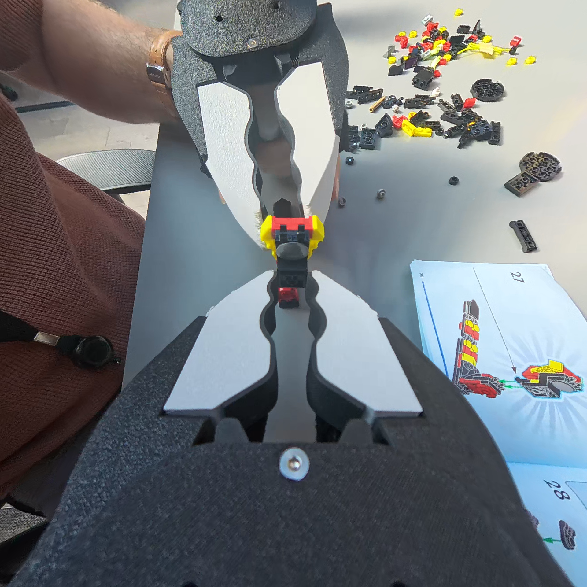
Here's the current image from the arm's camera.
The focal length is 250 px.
### please estimate depth for point x=287, y=208
I need it in millimetres. Tell me briefly.
Somewhere near 226mm.

### What is the Euclidean distance between point x=5, y=287 and point x=251, y=306 (millimetres)? Tell me briefly.
approx 199mm

### Along the viewing direction, how far away is point x=5, y=287 (millimetres)? Tell me briefly.
Point x=5, y=287 sits about 172mm away.

### Camera distance of point x=303, y=280 (millimetres)? Tell me briefly.
Depth: 133mm.

### How much deeper does point x=576, y=291 sit in the image than point x=251, y=306 (millimetres)? Tell me briefly.
83mm.

### Is point x=458, y=98 further back in the scene than point x=31, y=128?
Nope

